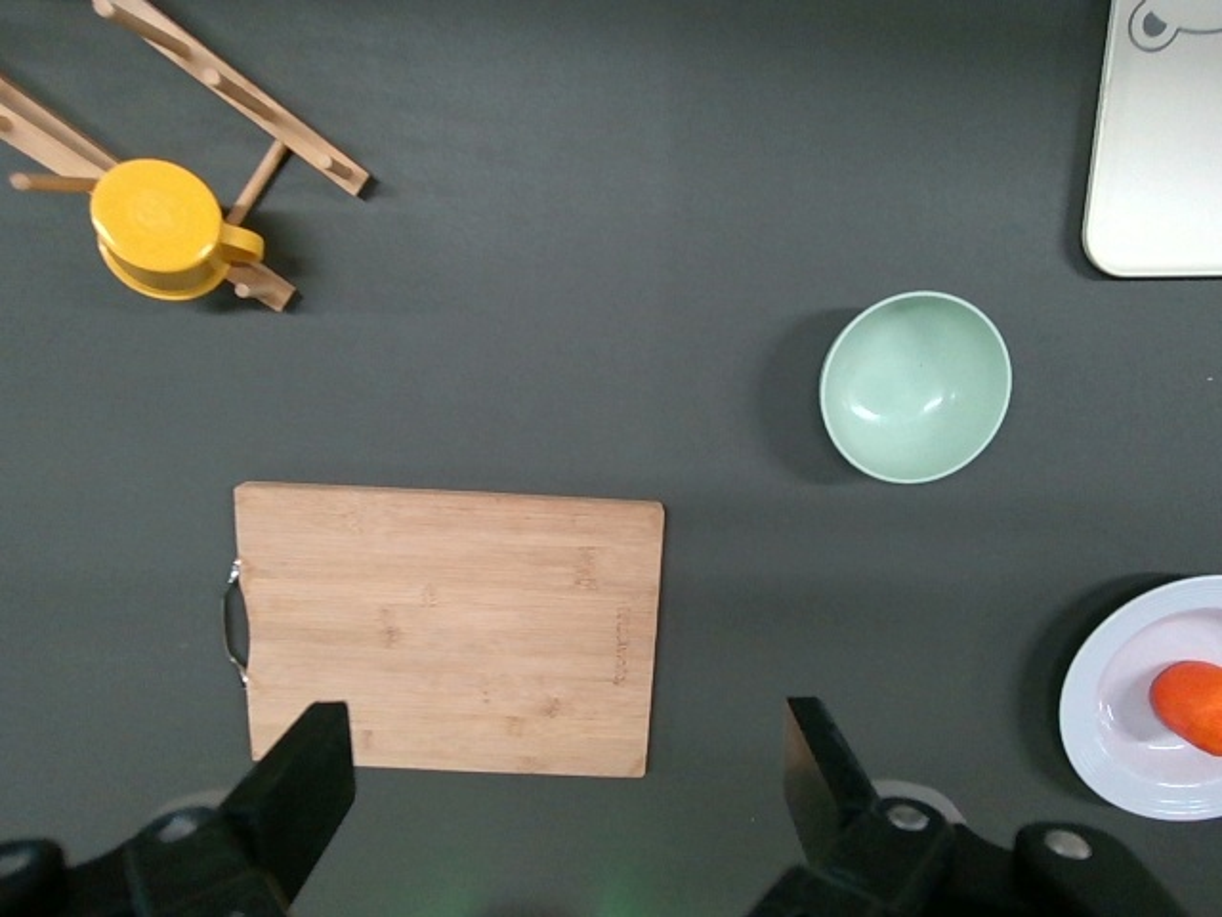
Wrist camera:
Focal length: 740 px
[request] Is the cutting board seen at (482,625) narrow enough to fit between fingers with a 9.3 in opening? Yes or no?
[reply] No.
[request] Which horizontal direction does the cutting board seen at (482,625) take toward the plate seen at (1131,759) in this image, right or left?
[reply] Right.
